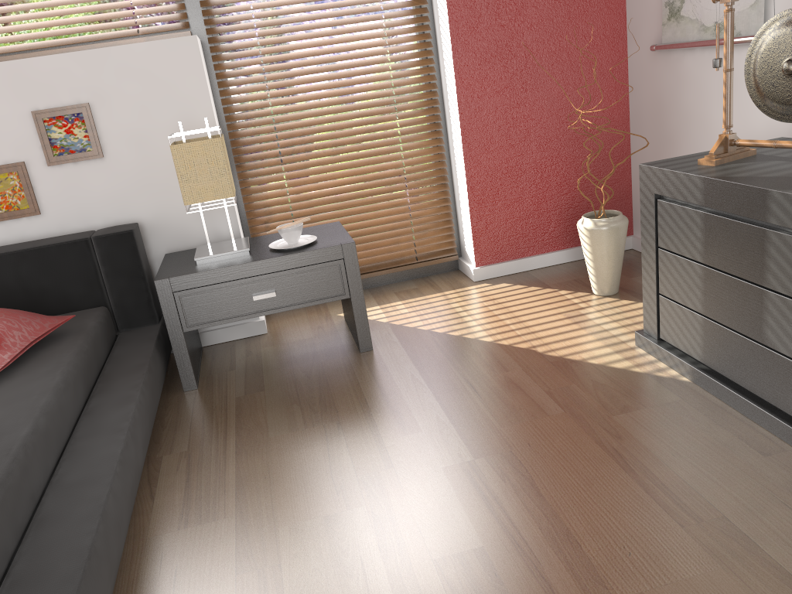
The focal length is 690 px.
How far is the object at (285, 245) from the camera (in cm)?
253.2
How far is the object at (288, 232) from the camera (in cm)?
252.2
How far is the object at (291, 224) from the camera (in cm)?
249.3
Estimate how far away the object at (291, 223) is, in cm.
251.5
